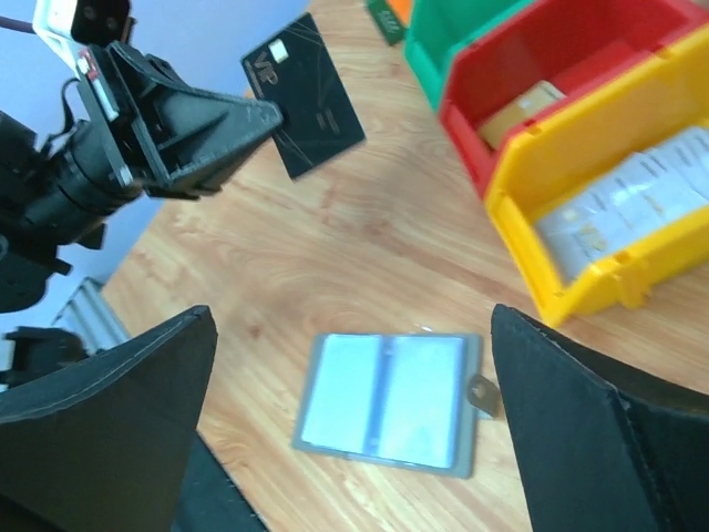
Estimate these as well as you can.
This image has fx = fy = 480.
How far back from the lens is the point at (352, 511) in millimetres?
362 mm
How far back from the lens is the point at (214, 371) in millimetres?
511 mm
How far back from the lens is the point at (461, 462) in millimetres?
329 mm
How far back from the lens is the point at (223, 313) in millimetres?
546 mm
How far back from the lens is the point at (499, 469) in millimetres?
320 mm
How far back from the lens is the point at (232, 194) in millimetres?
648 mm
